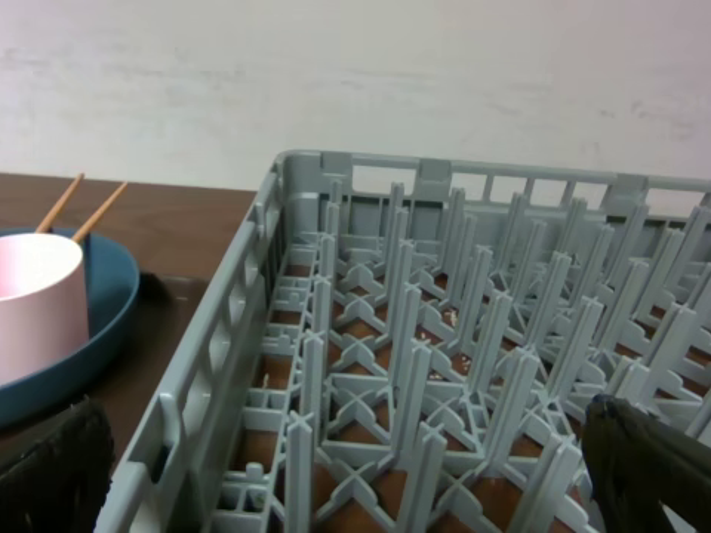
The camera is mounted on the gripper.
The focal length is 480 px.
Give me the range from the camera to the pink cup near (8, 302). 24.6 centimeters
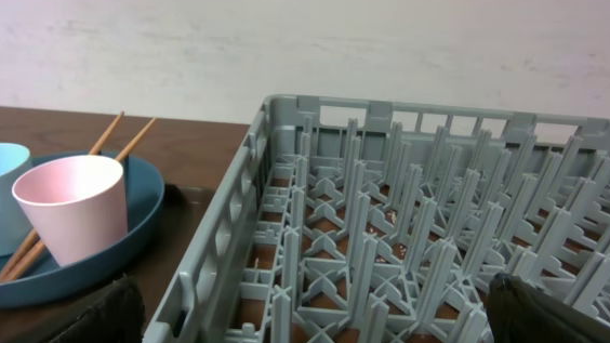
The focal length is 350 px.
Give me the range from the camera to the pale pink cup near (73, 206). 25.6 centimeters
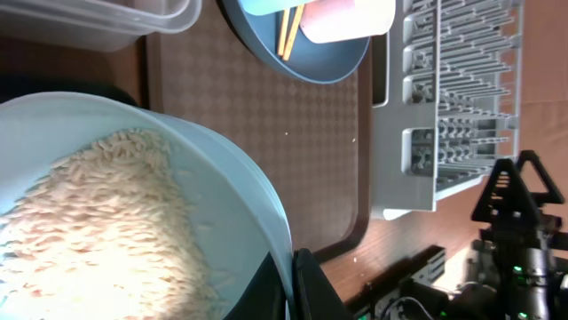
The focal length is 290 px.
Give me the range from the camera to the rice-filled white bowl near (133, 232). 10.6 centimeters
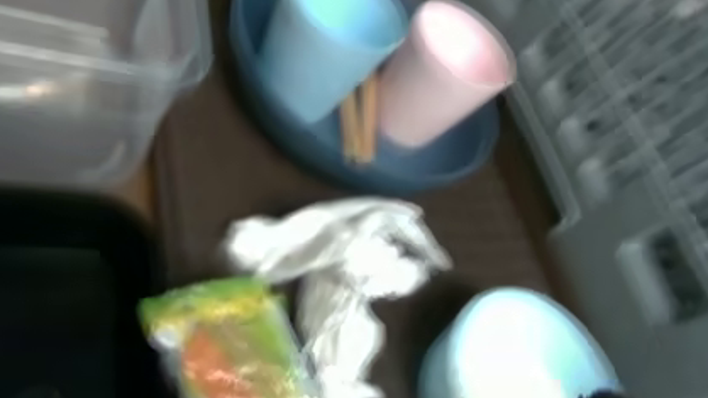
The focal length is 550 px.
Give me the range from the camera to the wrapper near (229, 349). 21.5 centimeters
